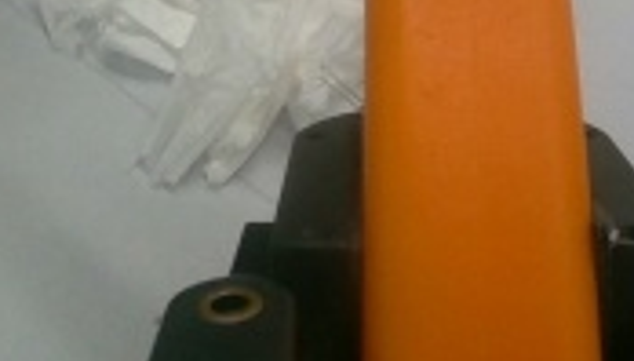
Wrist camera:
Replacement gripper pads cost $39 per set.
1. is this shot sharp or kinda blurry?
Blurry and grainy
2. Can you tell how far pixel column 530, row 264 is from the camera? Use cm. Format: JSON
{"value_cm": 7.5}
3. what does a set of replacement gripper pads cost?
$39
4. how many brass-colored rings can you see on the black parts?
One
5. How long would a straight line from pixel column 515, row 60 to the spot at column 479, row 206 be? Use cm. Format: JSON
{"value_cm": 1.6}
6. I'm trying to tell which is farther from the camera, pixel column 599, row 67 or pixel column 464, row 344. Format: JSON
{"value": "pixel column 599, row 67"}
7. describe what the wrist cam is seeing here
A wide orange bar runs down the right side of the view, with dark, black-looking hardware on both sides of it. Behind it is a pale grey surface with some crumpled, whitish translucent plastic near the top left.
8. Please tell me the depth of the spot at column 479, row 206 as seen from the camera. Use cm. Format: JSON
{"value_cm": 7.7}
